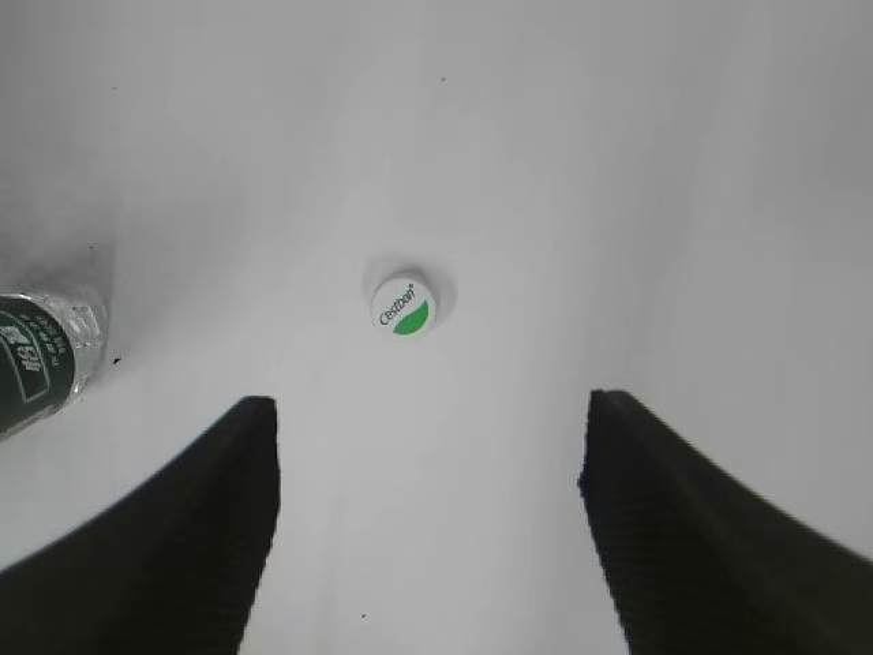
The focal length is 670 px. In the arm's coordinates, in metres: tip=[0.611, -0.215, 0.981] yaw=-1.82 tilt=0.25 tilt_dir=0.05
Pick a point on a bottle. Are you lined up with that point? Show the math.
Bottle: at (52, 333)
Going straight down, the gripper lands at: (456, 277)
Offset right in the picture ≈ -0.173 m
Offset up in the picture ≈ -0.020 m
Picture right, in the arm's axes = (cos(yaw), sin(yaw)) = (cos(-1.82), sin(-1.82)) = (-0.247, -0.969)
Picture up, in the arm's axes = (-sin(yaw), cos(yaw)) = (0.969, -0.247)
Move = offset right · picture right + offset up · picture up = -0.173 · (-0.247, -0.969) + (-0.020) · (0.969, -0.247) = (0.023, 0.173) m
Goal = tip + move = (0.611, -0.215) + (0.023, 0.173) = (0.634, -0.042) m
Length of the move = √(0.023² + 0.173²) = 0.175 m
Lined up (within 0.02 m)? 0.175 ≥ 0.02, so no
